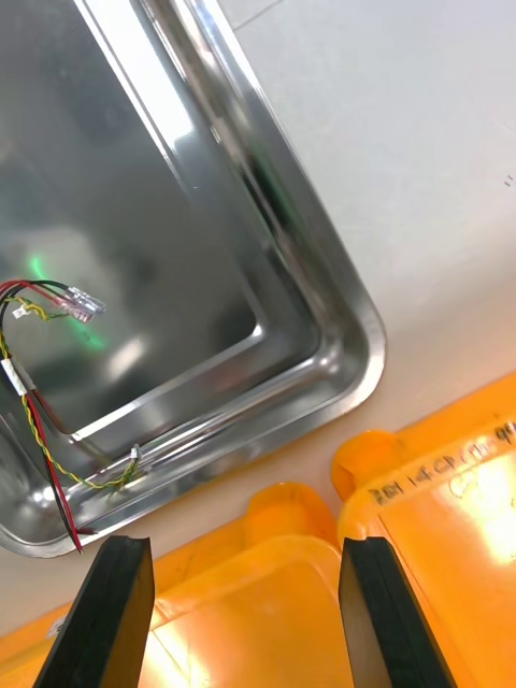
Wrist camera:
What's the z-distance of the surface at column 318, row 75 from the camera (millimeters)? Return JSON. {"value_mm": 221}
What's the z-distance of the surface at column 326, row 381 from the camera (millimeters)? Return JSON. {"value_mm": 237}
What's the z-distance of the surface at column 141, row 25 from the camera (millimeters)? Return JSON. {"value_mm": 219}
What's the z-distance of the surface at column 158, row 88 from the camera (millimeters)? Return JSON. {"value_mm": 225}
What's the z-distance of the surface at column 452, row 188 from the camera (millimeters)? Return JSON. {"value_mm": 230}
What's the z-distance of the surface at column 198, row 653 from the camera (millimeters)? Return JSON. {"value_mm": 290}
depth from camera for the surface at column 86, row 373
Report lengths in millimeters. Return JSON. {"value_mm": 257}
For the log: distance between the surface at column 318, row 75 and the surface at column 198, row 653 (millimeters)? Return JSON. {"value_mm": 369}
